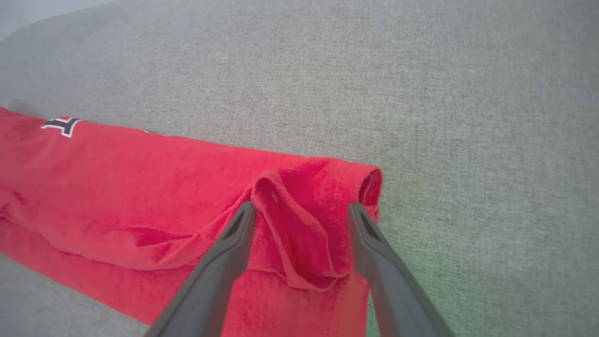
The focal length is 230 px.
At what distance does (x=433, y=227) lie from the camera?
12.5 centimetres

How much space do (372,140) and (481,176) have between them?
0.211 feet

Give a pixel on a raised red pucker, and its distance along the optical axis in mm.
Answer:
(300, 233), 115 mm

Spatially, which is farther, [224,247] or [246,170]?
[246,170]

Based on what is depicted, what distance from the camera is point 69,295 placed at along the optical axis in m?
0.158

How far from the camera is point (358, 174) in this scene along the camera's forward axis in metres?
0.116

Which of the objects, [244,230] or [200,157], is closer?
[244,230]

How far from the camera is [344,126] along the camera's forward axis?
0.156 m

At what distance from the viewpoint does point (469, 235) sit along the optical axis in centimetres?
12.1

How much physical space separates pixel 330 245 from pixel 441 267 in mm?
59

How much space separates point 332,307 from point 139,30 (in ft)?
1.105

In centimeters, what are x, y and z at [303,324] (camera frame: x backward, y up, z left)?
(-11.3, -7.6, -0.3)

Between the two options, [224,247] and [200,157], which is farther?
[200,157]

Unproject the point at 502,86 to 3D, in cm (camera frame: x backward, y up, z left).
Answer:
(-15.1, 5.6, -13.8)

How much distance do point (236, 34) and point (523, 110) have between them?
23.5 centimetres

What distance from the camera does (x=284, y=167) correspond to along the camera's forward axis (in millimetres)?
132

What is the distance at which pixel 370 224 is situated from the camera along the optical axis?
0.293ft

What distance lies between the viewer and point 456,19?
0.184 metres
